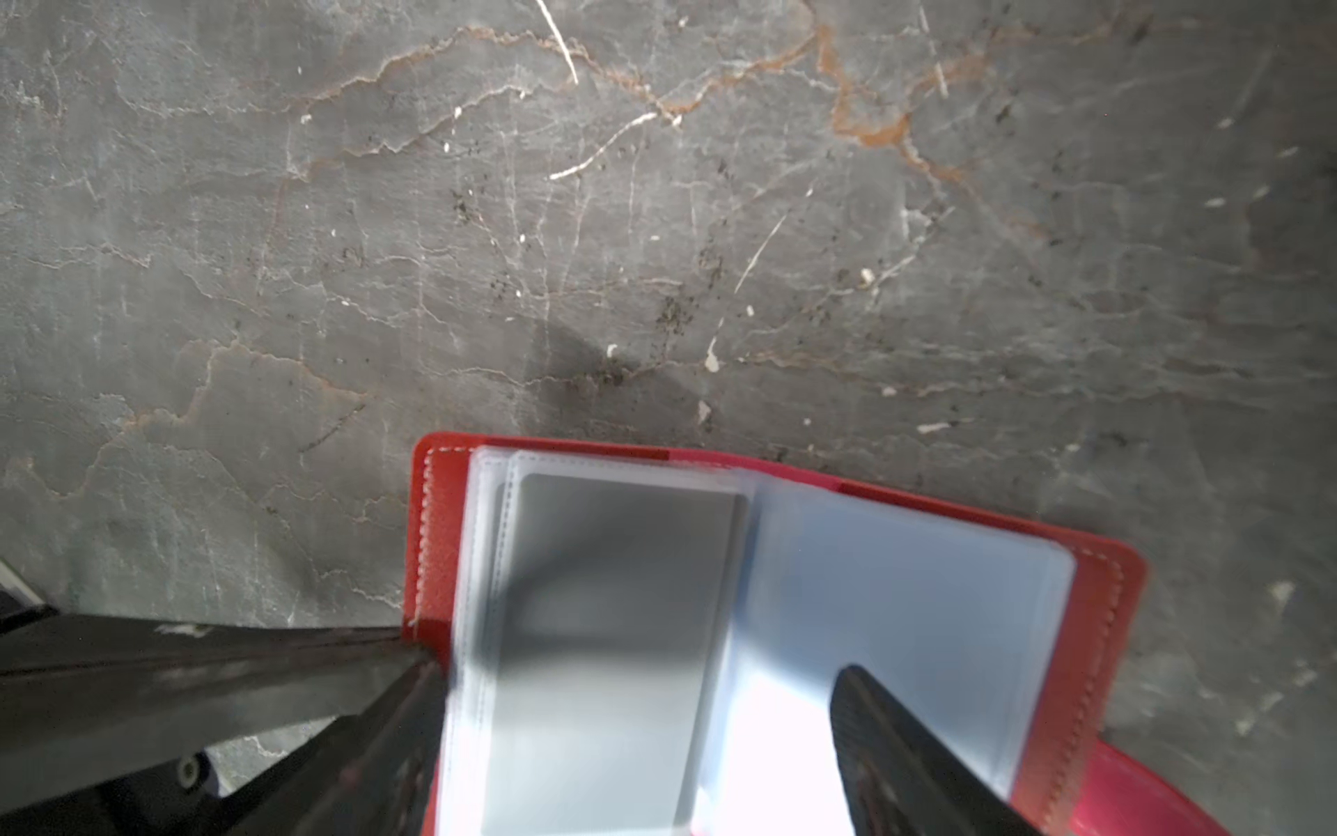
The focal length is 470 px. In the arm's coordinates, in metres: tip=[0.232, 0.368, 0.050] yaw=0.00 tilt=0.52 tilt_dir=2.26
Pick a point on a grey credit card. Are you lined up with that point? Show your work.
Grey credit card: at (615, 599)
Going straight down, the gripper lands at: (659, 646)
Offset right in the image ≈ -0.009 m
Offset up in the image ≈ 0.012 m
Image right, in the arm's axes = (cos(yaw), sin(yaw)) = (cos(0.00), sin(0.00)) = (1.000, 0.000)
Image up, in the arm's axes = (-sin(yaw), cos(yaw)) = (0.000, 1.000)
Move = offset right · image right + offset up · image up = -0.009 · (1.000, 0.000) + 0.012 · (0.000, 1.000) = (-0.009, 0.012) m
Goal = tip + move = (0.232, 0.368) + (-0.009, 0.012) = (0.223, 0.380) m
Length of the move = √((-0.009)² + 0.012²) = 0.015 m
Lined up (within 0.02 m)? 0.015 < 0.02, so yes
